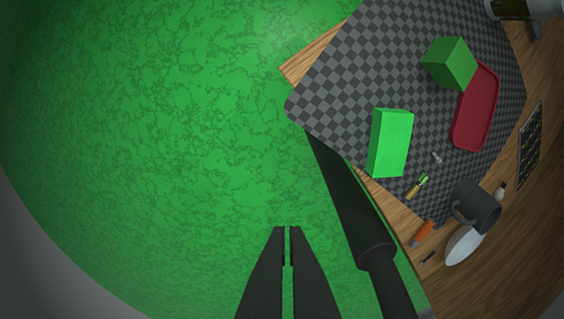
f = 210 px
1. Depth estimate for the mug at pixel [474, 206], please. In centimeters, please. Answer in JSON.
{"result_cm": 24.4}
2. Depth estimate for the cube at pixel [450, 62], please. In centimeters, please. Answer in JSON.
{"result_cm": 16.5}
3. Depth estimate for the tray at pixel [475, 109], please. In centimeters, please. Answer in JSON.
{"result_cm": 23.4}
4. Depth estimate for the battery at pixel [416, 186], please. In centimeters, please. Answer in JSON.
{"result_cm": 28.0}
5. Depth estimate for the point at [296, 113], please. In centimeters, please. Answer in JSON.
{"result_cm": 24.3}
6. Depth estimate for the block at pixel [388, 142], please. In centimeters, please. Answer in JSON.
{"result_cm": 23.3}
